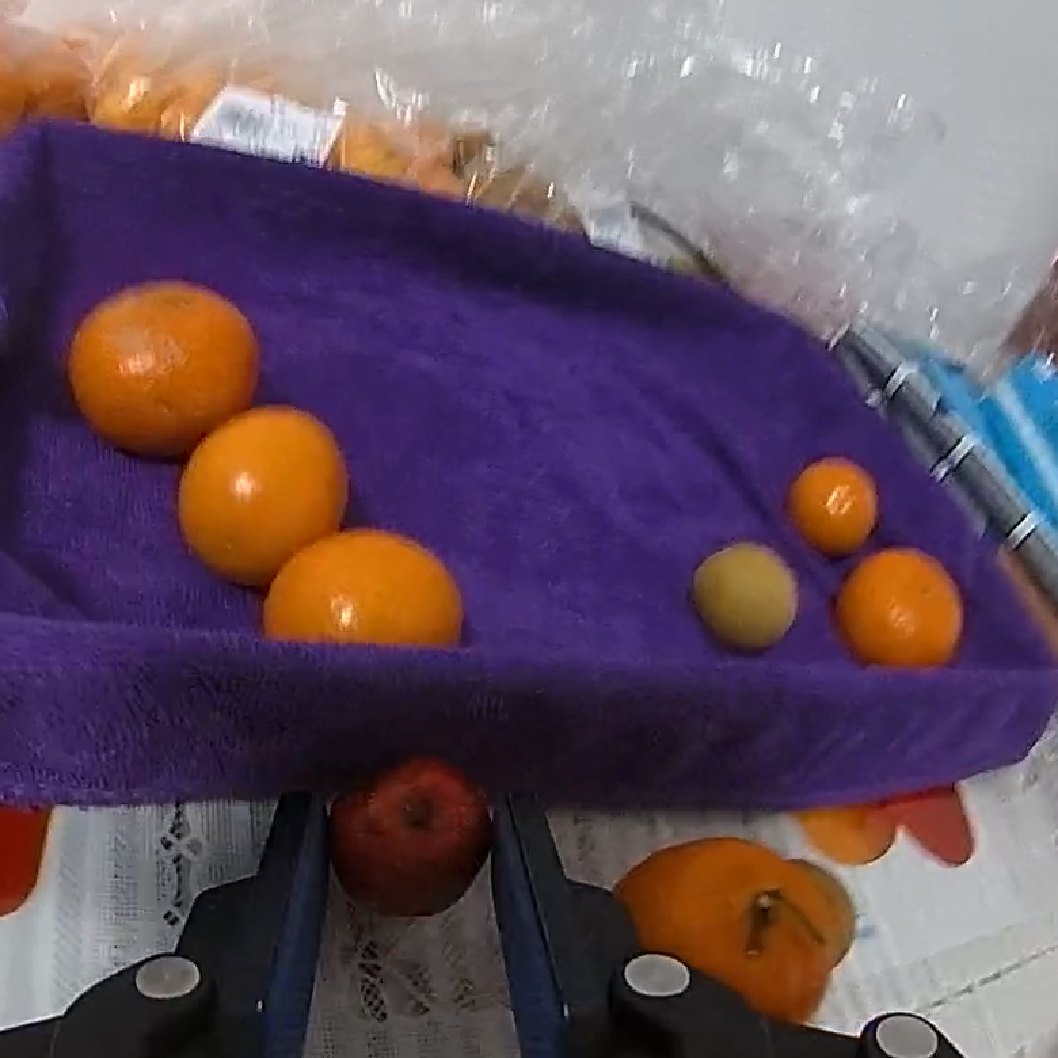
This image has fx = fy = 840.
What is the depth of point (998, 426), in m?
0.385
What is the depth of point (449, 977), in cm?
12.9
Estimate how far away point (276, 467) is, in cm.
14.9
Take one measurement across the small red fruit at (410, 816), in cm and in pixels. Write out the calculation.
Real span ≈ 2.4 cm
Edge pixels: (410, 761), (410, 917)
Apparent span = 917 - 761 = 156 px
